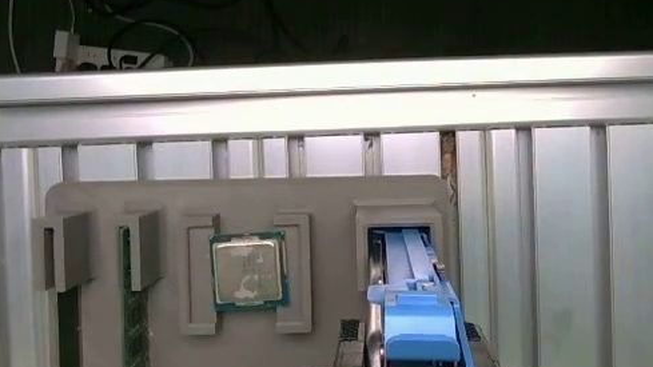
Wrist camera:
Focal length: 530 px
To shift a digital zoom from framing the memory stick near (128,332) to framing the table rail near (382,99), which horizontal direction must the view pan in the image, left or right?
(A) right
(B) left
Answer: (A)
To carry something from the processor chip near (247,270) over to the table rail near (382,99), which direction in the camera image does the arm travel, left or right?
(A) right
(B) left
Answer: (A)
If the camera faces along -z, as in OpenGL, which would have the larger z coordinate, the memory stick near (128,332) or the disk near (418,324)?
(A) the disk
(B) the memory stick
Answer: (A)
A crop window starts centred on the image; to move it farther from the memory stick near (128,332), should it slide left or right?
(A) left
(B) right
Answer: (B)
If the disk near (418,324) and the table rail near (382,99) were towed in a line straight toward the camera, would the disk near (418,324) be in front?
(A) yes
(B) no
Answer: (A)
